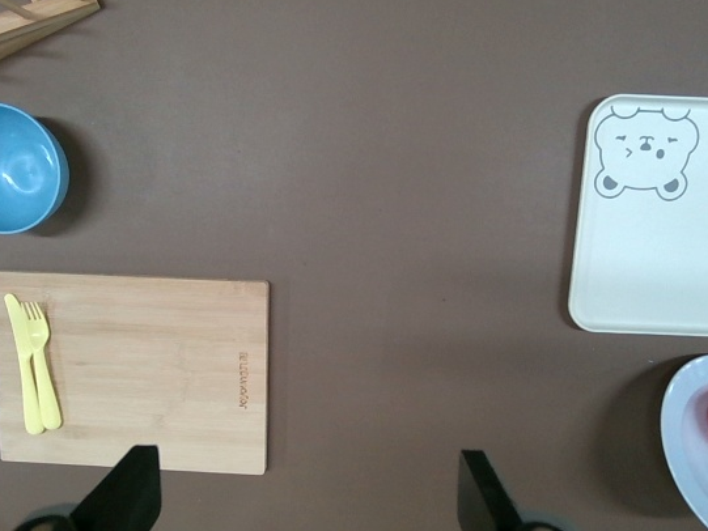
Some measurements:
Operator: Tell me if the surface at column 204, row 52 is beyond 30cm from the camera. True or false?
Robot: true
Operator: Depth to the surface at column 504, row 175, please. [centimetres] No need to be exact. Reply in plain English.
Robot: 58cm, roughly.
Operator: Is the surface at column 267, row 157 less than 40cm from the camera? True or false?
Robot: false
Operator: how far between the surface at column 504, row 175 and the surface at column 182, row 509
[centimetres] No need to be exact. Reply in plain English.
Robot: Somewhere around 57cm.
